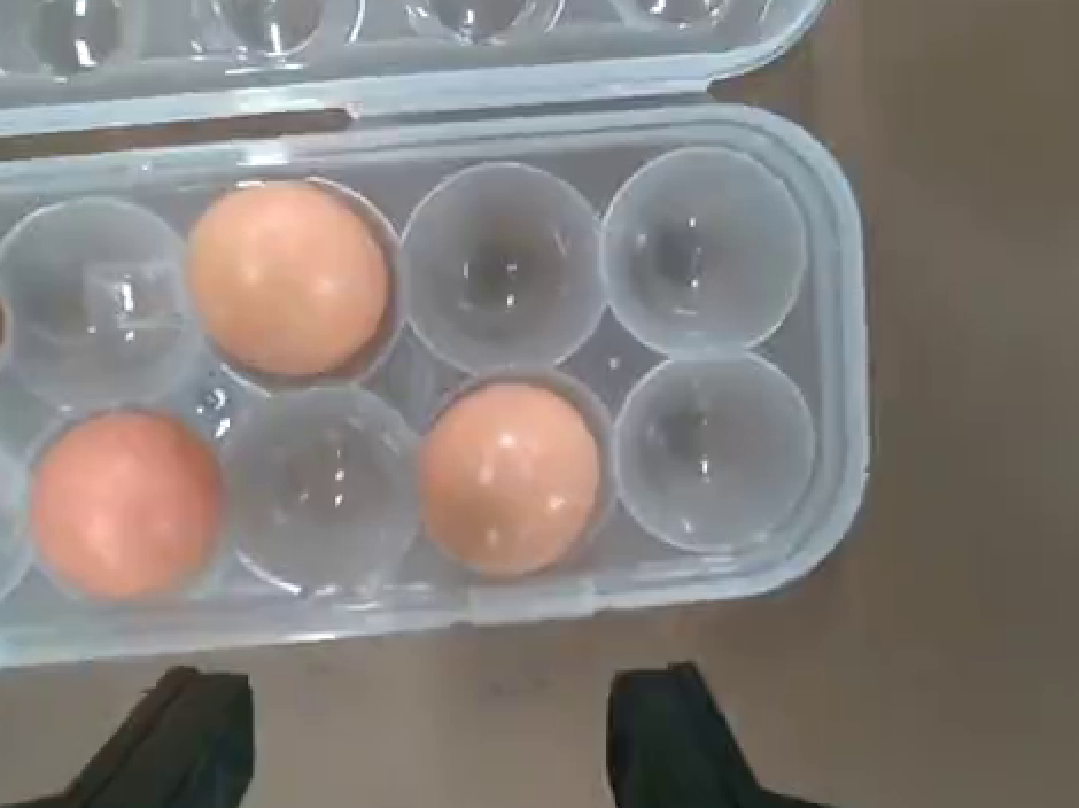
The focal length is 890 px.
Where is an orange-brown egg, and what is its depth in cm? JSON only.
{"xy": [290, 272], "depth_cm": 18.5}
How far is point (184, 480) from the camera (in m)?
0.197
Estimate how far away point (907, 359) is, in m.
0.240
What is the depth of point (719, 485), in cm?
22.4
